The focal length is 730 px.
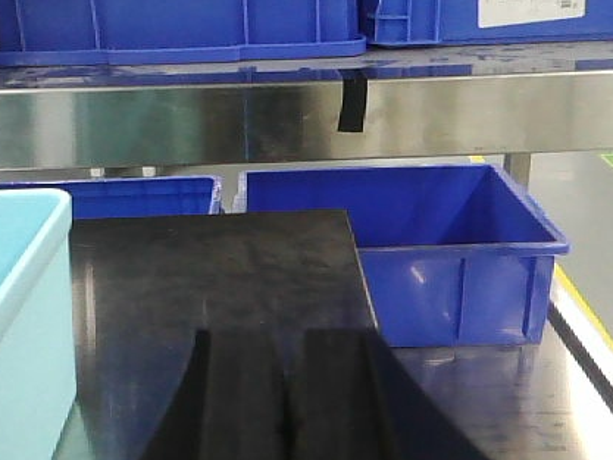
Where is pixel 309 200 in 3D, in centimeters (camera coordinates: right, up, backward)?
(0.5, 5.2, -126.6)

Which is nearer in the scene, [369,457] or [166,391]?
[369,457]

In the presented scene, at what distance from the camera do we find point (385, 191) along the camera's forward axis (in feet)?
4.273

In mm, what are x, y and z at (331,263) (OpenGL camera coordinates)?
(16, -22, -486)

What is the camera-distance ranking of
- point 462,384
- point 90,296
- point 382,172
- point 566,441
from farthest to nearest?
1. point 382,172
2. point 462,384
3. point 566,441
4. point 90,296

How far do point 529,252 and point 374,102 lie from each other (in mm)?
621

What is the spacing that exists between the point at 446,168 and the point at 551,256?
297 millimetres

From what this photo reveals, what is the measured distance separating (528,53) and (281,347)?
0.402m

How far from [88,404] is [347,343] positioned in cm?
27.5

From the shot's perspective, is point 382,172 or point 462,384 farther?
point 382,172

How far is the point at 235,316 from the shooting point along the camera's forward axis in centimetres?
42.8

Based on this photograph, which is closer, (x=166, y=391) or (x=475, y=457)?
(x=475, y=457)

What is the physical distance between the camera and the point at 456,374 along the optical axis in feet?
3.487

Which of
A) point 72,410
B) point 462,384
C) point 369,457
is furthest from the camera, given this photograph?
point 462,384

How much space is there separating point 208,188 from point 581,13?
704 millimetres

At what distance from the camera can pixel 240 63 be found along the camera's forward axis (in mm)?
661

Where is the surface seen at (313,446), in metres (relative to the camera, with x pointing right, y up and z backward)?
(0.001, -0.026, -0.090)

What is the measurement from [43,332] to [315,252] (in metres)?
0.237

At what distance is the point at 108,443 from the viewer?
33.2cm

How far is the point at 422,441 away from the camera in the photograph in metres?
0.091

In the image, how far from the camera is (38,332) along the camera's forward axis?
0.944 feet

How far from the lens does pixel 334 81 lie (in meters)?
0.513

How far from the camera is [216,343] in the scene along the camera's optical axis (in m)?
0.114
